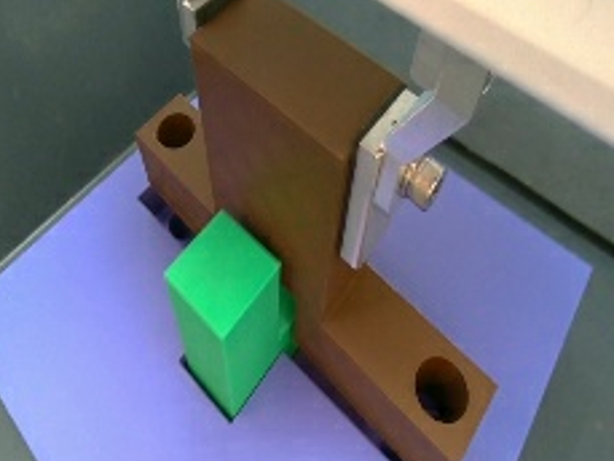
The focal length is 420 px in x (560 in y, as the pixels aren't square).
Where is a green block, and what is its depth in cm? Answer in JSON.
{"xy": [231, 312], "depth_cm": 14.3}
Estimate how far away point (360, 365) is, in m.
0.157
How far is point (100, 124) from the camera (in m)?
0.312
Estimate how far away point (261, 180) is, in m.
0.139
